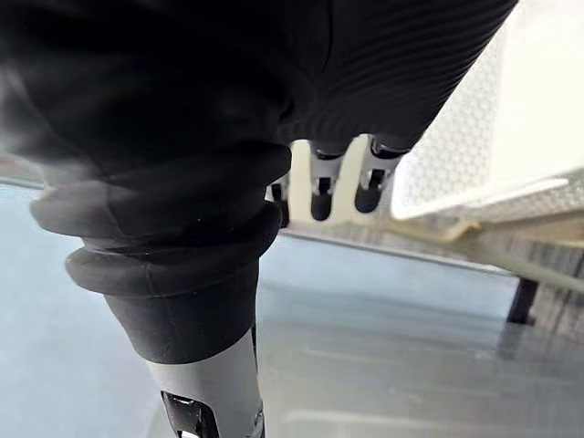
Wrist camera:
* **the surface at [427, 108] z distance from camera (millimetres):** 86
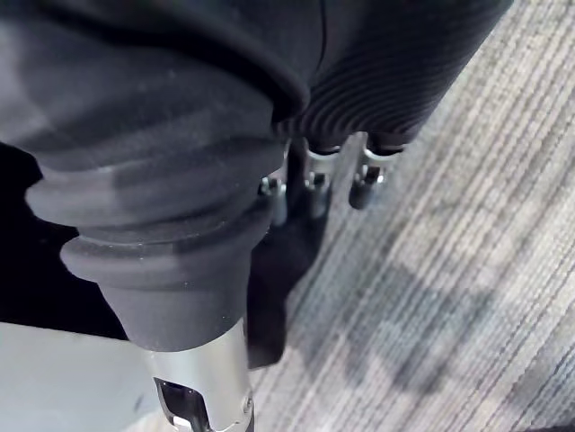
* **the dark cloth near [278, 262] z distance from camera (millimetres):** 261
